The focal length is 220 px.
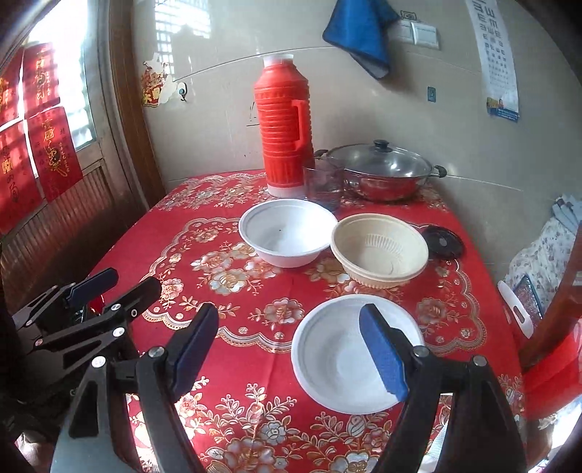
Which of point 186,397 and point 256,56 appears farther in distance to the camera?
point 256,56

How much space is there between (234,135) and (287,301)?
600 millimetres

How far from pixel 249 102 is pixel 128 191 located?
0.567m

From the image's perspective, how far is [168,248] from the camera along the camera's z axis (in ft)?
1.378

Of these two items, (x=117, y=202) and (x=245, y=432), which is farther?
(x=117, y=202)

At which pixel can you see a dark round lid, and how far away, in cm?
(444,242), 32.7 cm

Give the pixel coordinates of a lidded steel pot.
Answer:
[382, 171]

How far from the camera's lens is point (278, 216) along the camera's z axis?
0.398 meters

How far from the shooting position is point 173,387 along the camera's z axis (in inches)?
2.41

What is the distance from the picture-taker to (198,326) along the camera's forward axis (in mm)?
93

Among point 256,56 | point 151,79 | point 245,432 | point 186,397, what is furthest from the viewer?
point 151,79

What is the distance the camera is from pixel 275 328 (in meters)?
0.265

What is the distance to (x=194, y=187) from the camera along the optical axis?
671 mm

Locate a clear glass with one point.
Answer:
[322,186]

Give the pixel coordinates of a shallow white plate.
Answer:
(327,364)

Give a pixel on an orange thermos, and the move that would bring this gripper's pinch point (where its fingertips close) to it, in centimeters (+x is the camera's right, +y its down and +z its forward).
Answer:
(284, 135), offset (-1.1, -27.2, 30.7)

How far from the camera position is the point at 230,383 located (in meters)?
0.210

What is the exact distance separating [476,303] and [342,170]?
32.9 cm

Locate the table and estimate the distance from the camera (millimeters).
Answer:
[226, 368], 225 millimeters

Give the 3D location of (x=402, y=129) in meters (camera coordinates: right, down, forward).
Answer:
(0.341, -0.348, 0.541)

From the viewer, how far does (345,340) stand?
23.3 centimetres

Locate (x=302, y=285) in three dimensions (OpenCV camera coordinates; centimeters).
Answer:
(1.9, 5.6, 31.4)

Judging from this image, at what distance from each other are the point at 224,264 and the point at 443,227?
0.409 m
